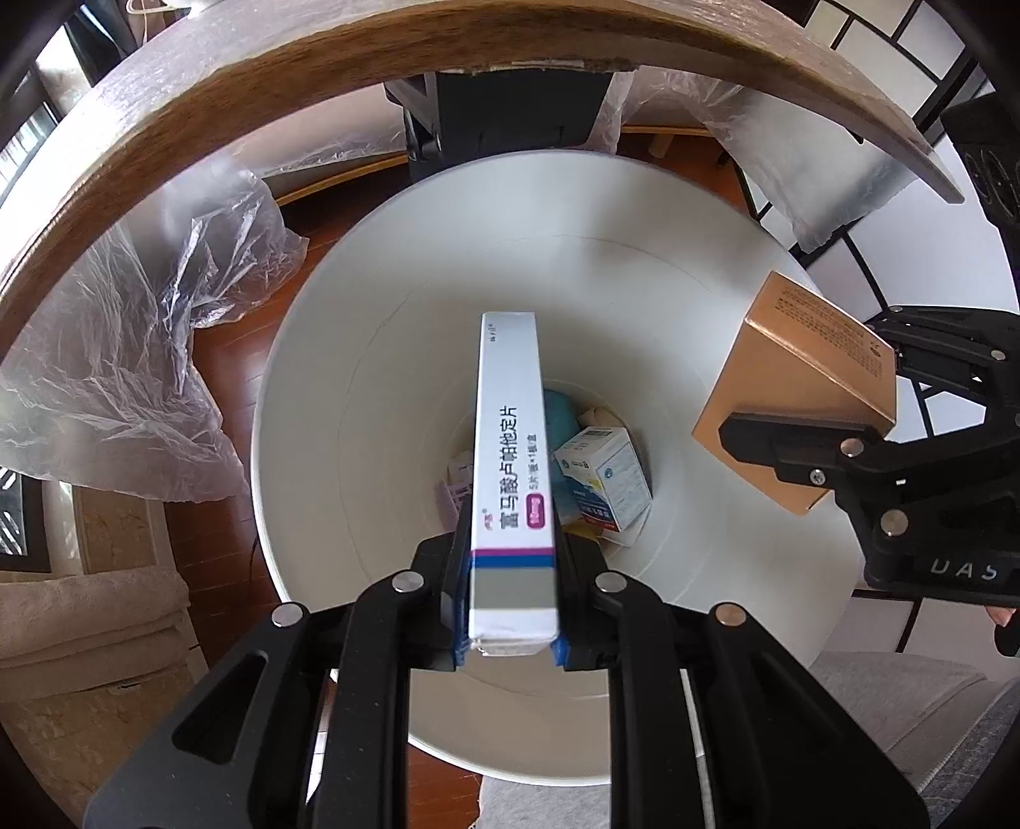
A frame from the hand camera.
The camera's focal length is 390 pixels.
Q: If this photo were mirrored side-to-side, on which side of centre would the white trash bin located at (356, 395) be: right or left?
A: right
Q: The white trash bin located at (356, 395) would fall on which page of a book spread, right or left, if the image is printed mirrored?
A: right
